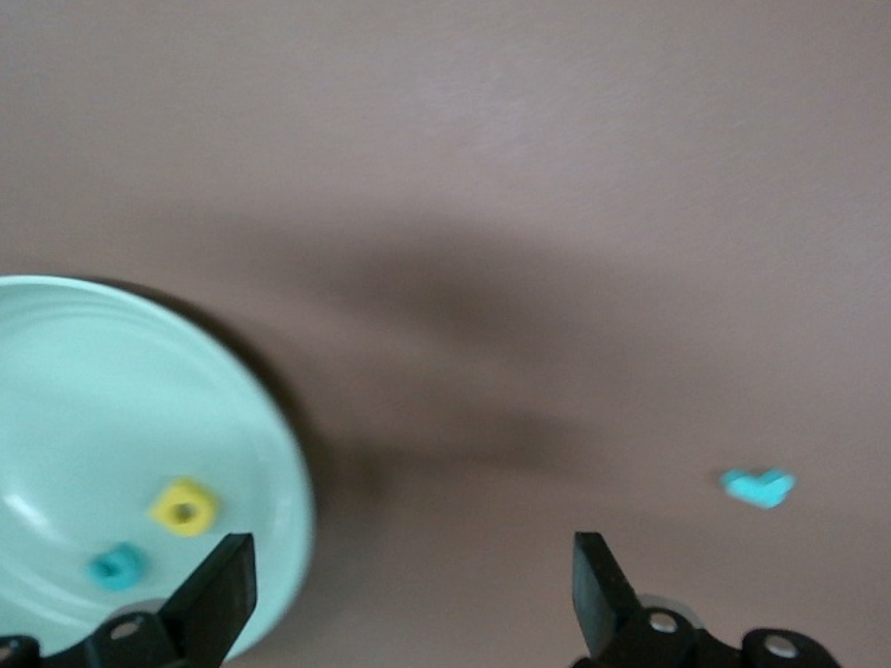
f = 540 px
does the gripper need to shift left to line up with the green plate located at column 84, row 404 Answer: Yes.
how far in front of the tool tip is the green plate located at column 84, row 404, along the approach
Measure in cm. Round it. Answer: 8cm.
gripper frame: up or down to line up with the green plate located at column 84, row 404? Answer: Up.
